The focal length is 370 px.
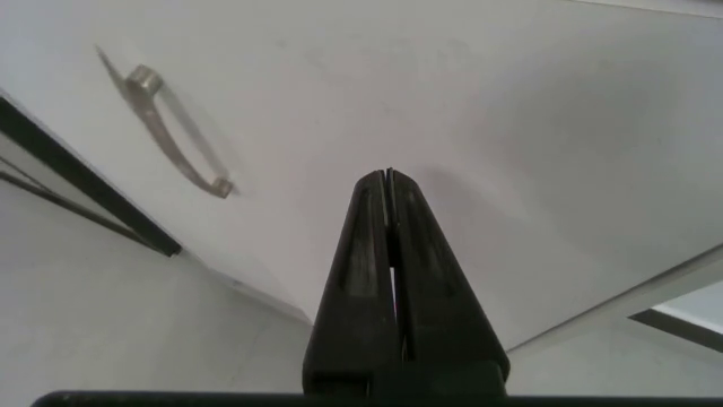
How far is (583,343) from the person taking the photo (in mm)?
878

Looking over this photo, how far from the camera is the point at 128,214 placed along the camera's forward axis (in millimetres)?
792

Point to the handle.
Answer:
(162, 135)

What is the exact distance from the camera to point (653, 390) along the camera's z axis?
0.821 meters

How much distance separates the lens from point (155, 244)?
0.913m
